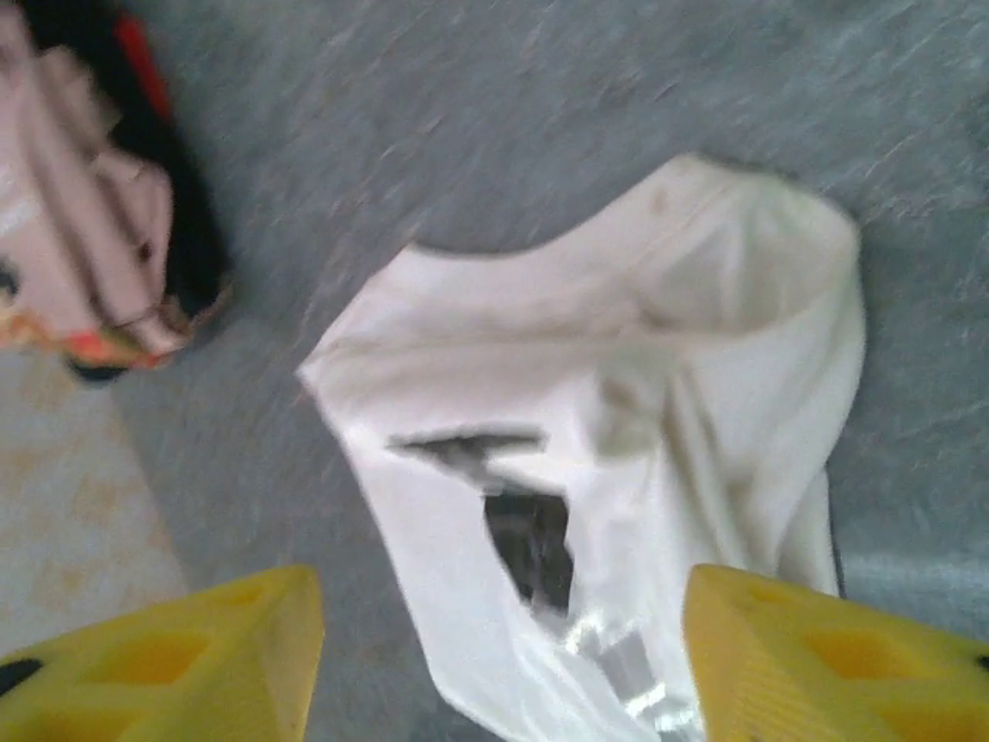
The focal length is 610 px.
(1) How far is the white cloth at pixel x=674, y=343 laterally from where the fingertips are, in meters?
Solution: Should be 0.051 m right.
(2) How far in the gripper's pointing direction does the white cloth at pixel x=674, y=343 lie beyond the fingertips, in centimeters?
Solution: I'd say 9.7 cm.
